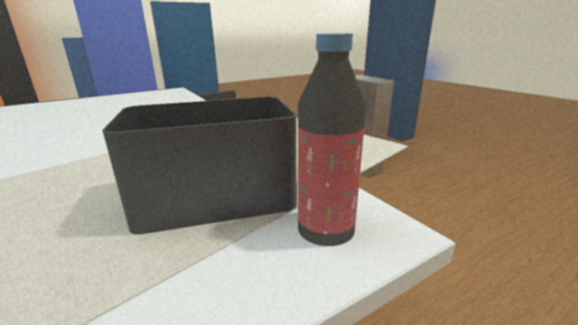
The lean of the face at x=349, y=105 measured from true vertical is 25 degrees.
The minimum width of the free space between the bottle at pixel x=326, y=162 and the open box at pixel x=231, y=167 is 18mm.
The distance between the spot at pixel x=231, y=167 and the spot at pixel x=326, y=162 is 104mm.
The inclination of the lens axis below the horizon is 24 degrees.
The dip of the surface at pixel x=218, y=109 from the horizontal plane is 90 degrees.
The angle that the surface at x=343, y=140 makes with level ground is 90 degrees.
